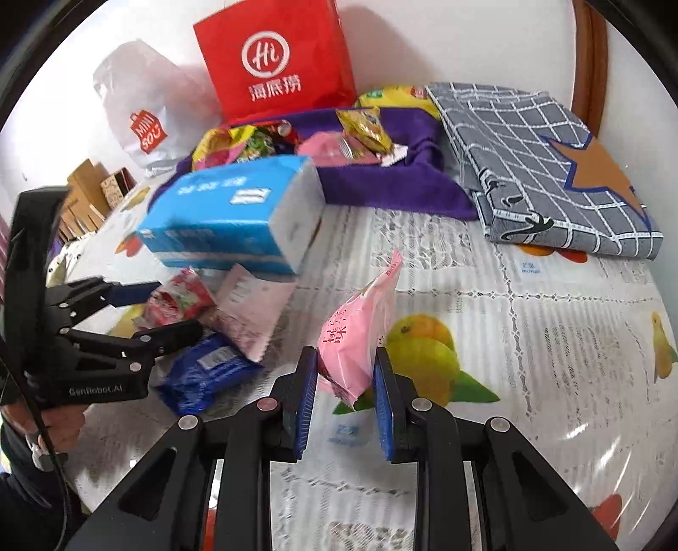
The estimated depth of the spot at pixel x=322, y=149 from the camera is 21.9cm.
For the spot at pixel x=154, y=454 versus the spot at pixel x=517, y=183, closer to the camera is the spot at pixel x=154, y=454.
The distance between the lens and the spot at pixel x=201, y=333 is 16.3cm.
